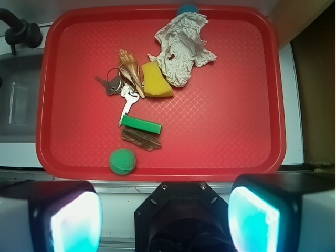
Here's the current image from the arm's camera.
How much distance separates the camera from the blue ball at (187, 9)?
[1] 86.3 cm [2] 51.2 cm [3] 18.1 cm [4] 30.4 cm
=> 4
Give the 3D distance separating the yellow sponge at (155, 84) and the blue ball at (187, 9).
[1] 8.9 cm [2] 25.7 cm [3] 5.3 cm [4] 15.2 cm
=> 4
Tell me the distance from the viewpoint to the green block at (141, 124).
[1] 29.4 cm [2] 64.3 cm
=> 1
